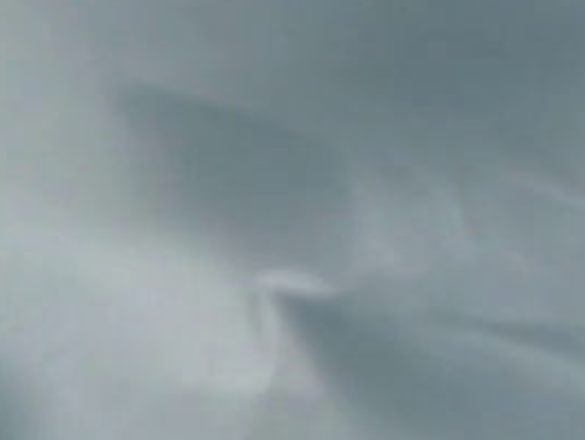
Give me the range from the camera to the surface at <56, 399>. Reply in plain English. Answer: The distance from the camera to the surface at <56, 399> is 16.3 centimeters.
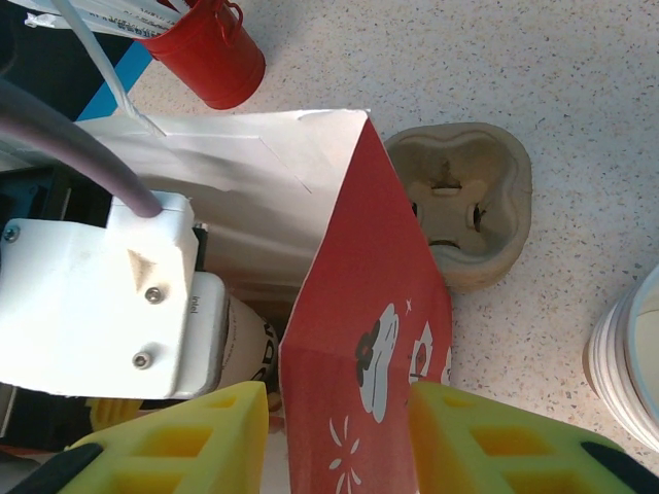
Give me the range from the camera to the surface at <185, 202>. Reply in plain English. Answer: The distance from the camera to the surface at <185, 202> is 11.6 centimeters.
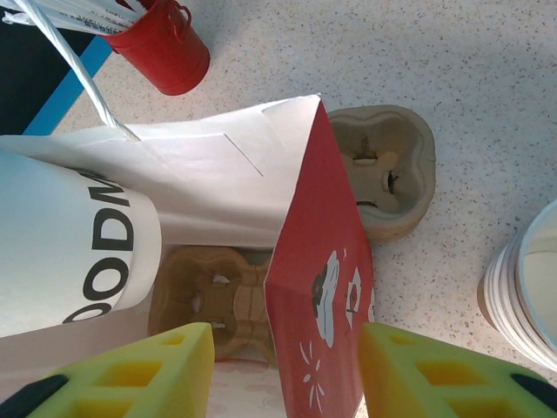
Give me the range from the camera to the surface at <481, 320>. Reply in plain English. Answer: The distance from the camera to the surface at <481, 320> is 29.3 centimeters.
